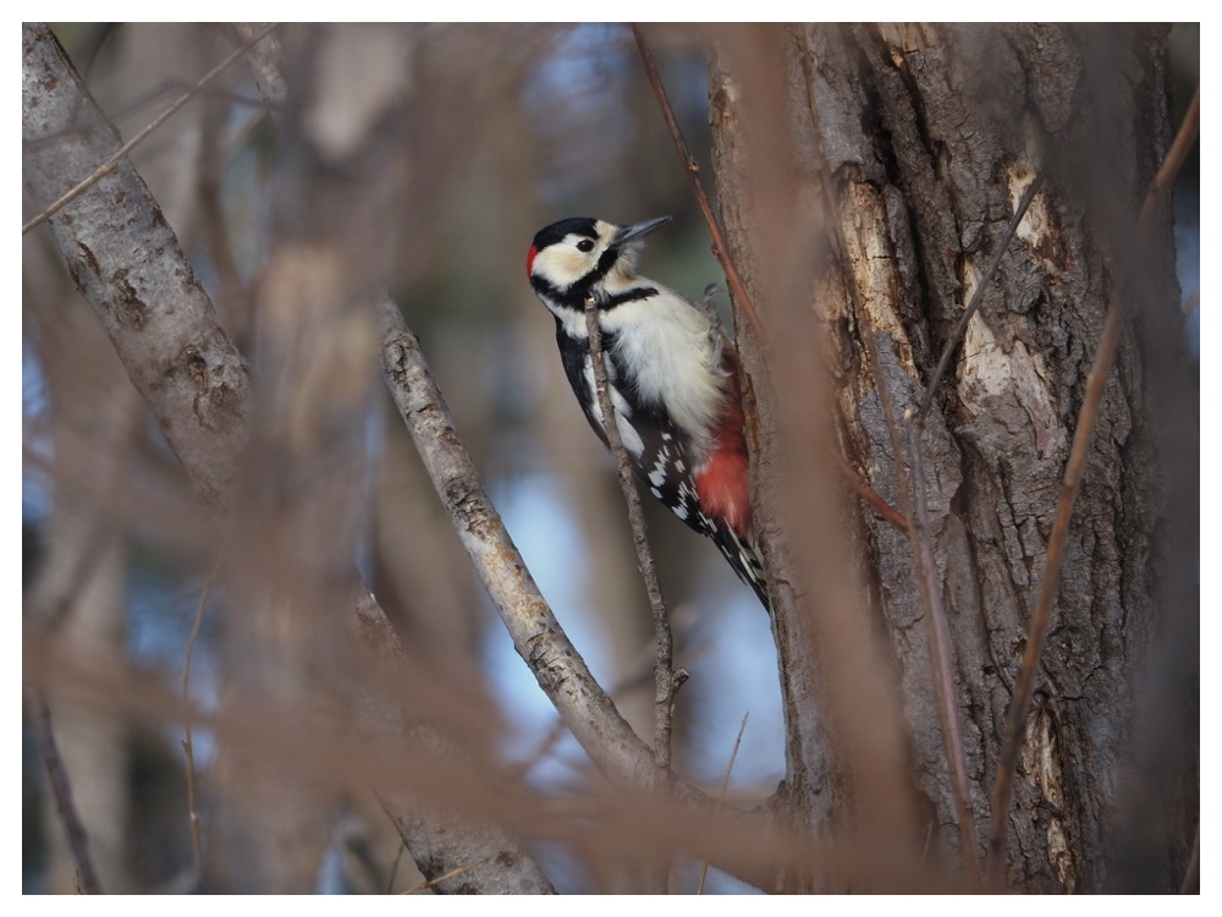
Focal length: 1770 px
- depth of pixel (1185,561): 29.7 inches.
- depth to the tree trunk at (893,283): 29.4 inches.
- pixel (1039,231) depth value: 29.1 inches.
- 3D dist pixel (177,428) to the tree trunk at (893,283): 12.5 inches.
